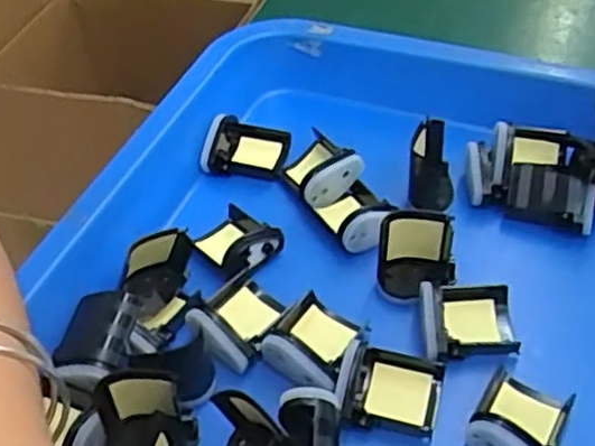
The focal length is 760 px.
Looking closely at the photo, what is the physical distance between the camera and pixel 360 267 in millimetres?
372

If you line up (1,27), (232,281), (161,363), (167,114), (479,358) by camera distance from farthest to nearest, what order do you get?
1. (1,27)
2. (167,114)
3. (232,281)
4. (479,358)
5. (161,363)

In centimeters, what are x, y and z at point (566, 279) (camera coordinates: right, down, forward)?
(13.0, 2.7, 36.8)

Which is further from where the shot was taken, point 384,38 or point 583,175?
point 384,38

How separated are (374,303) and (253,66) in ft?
0.577

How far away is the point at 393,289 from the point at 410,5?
302 millimetres

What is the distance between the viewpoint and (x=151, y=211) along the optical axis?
16.13 inches

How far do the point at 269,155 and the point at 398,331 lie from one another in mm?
149

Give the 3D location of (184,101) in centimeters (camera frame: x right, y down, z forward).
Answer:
(-6.3, -6.8, 42.4)

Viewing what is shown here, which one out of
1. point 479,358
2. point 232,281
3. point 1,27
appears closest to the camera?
point 479,358

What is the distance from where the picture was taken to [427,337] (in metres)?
0.328

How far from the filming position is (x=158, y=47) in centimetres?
127.0

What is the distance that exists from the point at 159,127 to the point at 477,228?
0.175 metres

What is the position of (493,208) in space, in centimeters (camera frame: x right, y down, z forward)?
(10.1, -0.7, 39.4)

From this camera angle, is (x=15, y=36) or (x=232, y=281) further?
(x=15, y=36)

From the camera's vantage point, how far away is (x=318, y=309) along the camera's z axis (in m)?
0.350

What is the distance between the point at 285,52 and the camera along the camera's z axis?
0.463 metres

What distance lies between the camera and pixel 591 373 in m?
0.336

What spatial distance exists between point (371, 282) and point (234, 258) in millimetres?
66

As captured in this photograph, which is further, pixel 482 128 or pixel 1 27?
pixel 1 27

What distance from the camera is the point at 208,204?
16.23 inches

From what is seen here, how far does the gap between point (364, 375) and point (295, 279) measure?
0.217ft

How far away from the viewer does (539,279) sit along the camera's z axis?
14.65 inches
